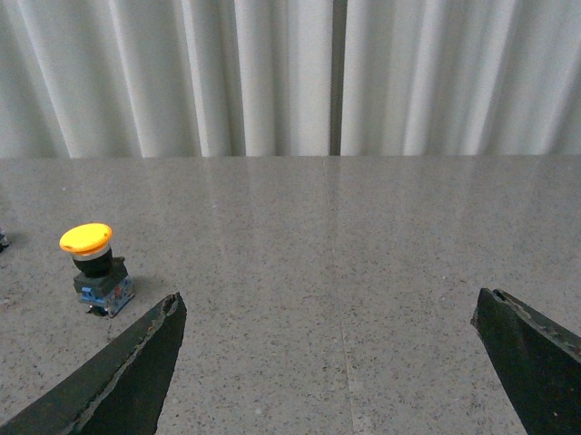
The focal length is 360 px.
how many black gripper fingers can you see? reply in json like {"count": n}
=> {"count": 2}
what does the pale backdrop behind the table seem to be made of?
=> pleated fabric, like a curtain
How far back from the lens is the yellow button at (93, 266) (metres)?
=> 0.291
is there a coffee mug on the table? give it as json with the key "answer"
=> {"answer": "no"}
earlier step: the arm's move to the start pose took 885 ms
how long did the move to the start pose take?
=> the move to the start pose took 885 ms.
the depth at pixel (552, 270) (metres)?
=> 0.369
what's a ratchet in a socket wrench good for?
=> it lets you keep turning a fastener one way without lifting the wrench off and resetting it.
